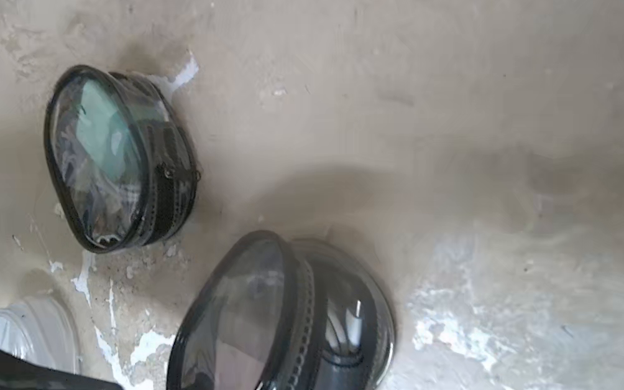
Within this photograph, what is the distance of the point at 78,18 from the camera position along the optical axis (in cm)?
27.1

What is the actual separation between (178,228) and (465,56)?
0.162 m

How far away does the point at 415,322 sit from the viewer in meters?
0.183

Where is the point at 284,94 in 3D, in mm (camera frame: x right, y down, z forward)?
(-15, -46, 206)

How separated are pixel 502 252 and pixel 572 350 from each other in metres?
0.037

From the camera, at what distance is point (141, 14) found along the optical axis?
24.6 centimetres

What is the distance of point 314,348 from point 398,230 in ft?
0.217

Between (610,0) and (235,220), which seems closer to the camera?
(610,0)

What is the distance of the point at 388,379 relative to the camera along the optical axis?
0.617 feet

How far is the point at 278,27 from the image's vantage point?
0.676 ft

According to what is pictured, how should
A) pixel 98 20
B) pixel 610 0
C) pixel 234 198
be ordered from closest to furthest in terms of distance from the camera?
pixel 610 0
pixel 234 198
pixel 98 20

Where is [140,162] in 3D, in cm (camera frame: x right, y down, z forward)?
(-8.6, -1.5, 19.9)

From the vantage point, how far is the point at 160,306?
0.244 metres

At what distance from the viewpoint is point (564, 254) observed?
162 millimetres

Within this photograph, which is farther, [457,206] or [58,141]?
[58,141]

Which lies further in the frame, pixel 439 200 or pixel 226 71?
pixel 226 71

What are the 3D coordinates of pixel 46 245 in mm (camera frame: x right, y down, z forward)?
(-202, 36, 293)

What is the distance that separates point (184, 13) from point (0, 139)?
0.704 ft

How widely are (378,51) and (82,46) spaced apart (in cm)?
21.0

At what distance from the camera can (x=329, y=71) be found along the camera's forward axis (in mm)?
196

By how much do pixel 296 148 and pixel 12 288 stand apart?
10.96 inches

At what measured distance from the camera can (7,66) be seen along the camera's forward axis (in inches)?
12.26

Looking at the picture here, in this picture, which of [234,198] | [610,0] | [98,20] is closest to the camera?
[610,0]
